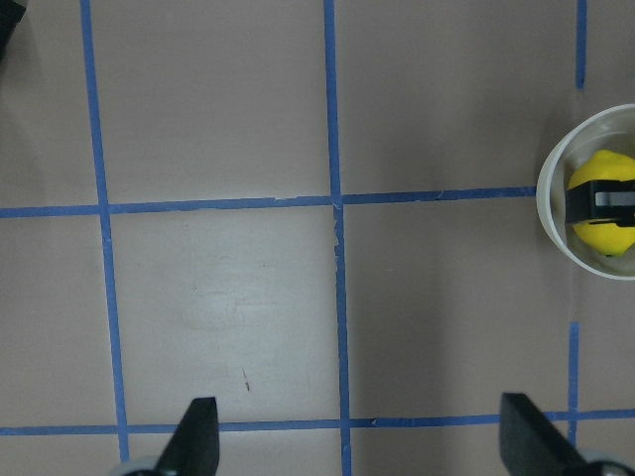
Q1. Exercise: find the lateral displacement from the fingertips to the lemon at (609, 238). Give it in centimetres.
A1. right 24.6

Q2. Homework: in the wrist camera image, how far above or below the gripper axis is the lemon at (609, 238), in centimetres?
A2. up 3.0

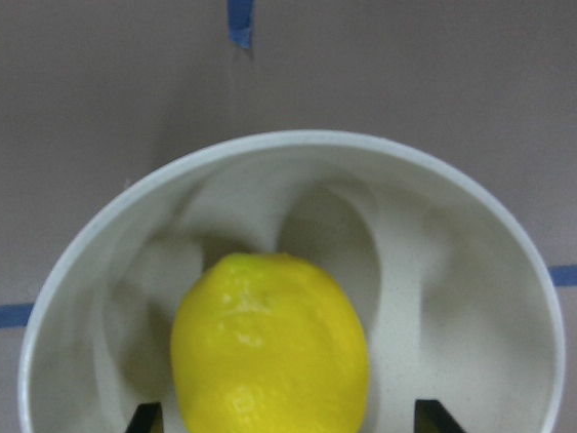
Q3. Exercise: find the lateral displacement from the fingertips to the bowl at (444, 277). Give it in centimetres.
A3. right 5.6

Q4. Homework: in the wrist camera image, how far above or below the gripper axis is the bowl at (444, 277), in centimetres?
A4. up 4.5

